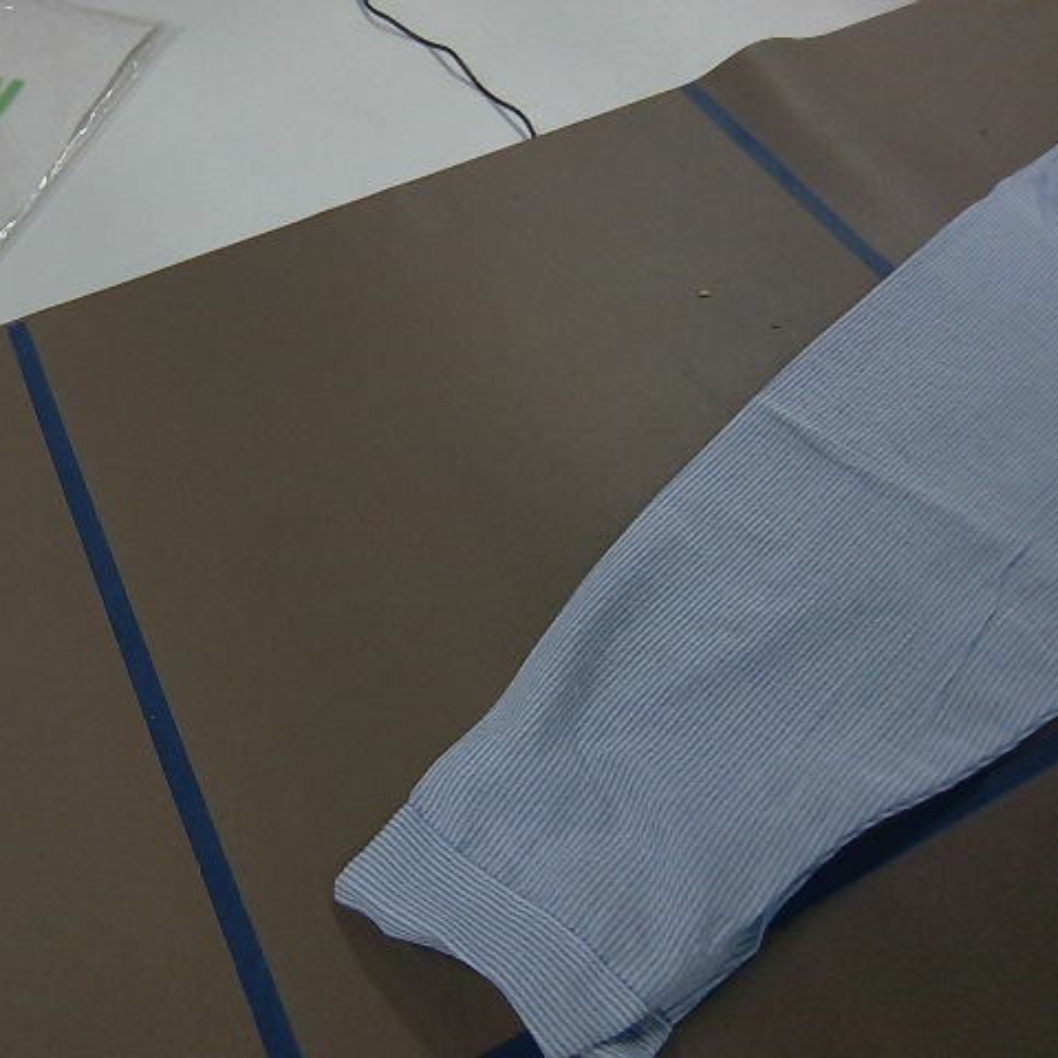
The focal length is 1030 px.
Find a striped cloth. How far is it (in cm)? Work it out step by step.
Pixel: (891, 571)
Edges: (703, 453), (976, 768)
Size in the image = √((976 − 703)² + (768 − 453)²) = 417 px
Physical size ≈ 16.3 cm
Distance from the camera = focal length × physical size ÷ size in the image = 1030 × 16.3 ÷ 417 = 40.3 cm
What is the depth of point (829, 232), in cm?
52.7
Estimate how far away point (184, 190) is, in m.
0.716
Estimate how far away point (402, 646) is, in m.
0.411
